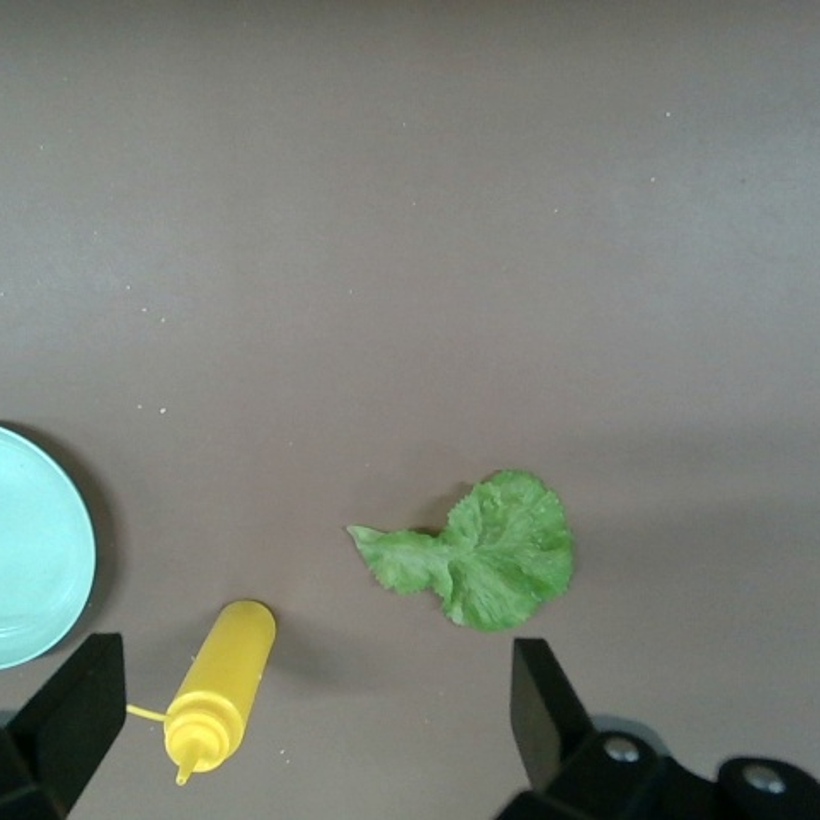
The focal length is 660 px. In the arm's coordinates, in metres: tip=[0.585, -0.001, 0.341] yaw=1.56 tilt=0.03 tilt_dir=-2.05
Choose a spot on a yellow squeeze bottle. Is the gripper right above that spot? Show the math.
Yellow squeeze bottle: at (205, 716)
Going straight down, the gripper lands at: (363, 445)
Offset right in the image ~ -0.089 m
Offset up in the image ~ -0.136 m
Image right, in the arm's axes = (cos(yaw), sin(yaw)) = (cos(1.56), sin(1.56)) = (0.011, 1.000)
Image up, in the arm's axes = (-sin(yaw), cos(yaw)) = (-1.000, 0.011)
Move = offset right * image right + offset up * image up = -0.089 * (0.011, 1.000) + (-0.136) * (-1.000, 0.011) = (0.135, -0.090) m
Goal = tip + move = (0.585, -0.001) + (0.135, -0.090) = (0.720, -0.091) m
Length of the move = sqrt(0.135**2 + (-0.090)**2) = 0.162 m
Lined up (within 0.02 m)? 0.162 >= 0.02, so no
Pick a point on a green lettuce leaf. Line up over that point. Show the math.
Green lettuce leaf: at (497, 559)
Going straight down, the gripper lands at: (363, 445)
Offset right in the image ~ 0.102 m
Offset up in the image ~ -0.087 m
Image right, in the arm's axes = (cos(yaw), sin(yaw)) = (cos(1.56), sin(1.56)) = (0.011, 1.000)
Image up, in the arm's axes = (-sin(yaw), cos(yaw)) = (-1.000, 0.011)
Move = offset right * image right + offset up * image up = 0.102 * (0.011, 1.000) + (-0.087) * (-1.000, 0.011) = (0.088, 0.101) m
Goal = tip + move = (0.585, -0.001) + (0.088, 0.101) = (0.673, 0.100) m
Length of the move = sqrt(0.088**2 + 0.101**2) = 0.134 m
Lined up already (within 0.02 m)? 0.134 >= 0.02, so no
